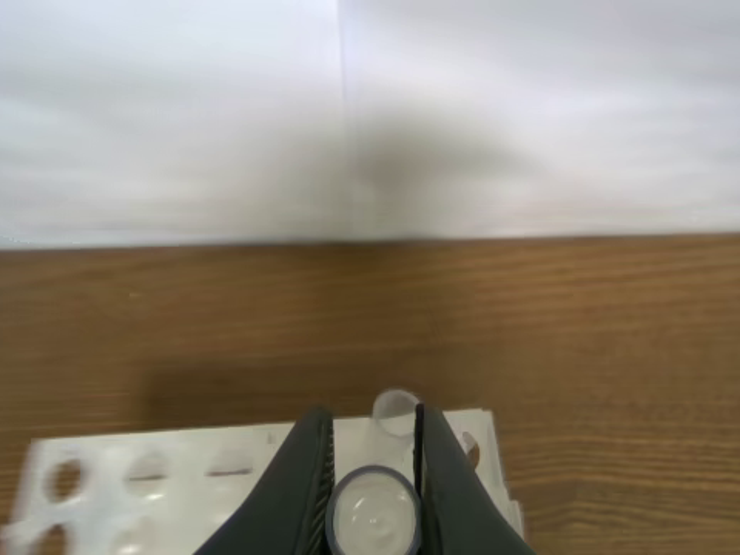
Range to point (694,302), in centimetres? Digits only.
32.3
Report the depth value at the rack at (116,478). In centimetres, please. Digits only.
19.3
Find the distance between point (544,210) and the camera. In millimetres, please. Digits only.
330
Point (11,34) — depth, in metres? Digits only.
0.221
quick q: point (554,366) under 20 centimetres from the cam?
No.
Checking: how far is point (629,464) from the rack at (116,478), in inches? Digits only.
10.0
